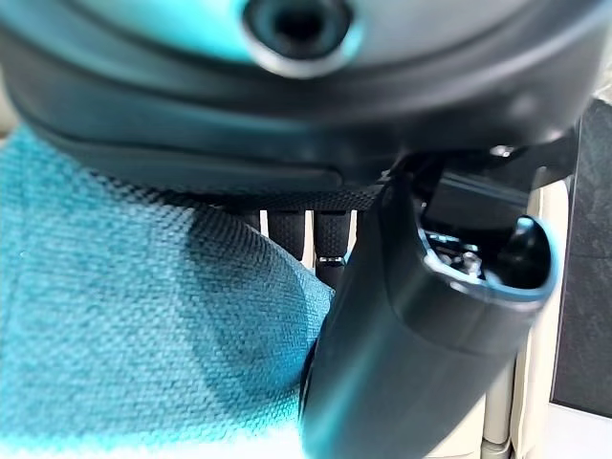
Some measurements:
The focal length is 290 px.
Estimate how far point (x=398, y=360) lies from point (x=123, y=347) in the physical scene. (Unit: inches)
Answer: Approximately 2.4 inches.
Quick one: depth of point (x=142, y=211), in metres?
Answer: Approximately 0.068 metres.
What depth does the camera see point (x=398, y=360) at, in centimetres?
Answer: Approximately 6.6 centimetres.
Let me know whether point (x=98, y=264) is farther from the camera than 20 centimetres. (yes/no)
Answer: No.
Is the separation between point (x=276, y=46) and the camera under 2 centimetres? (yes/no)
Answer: No.
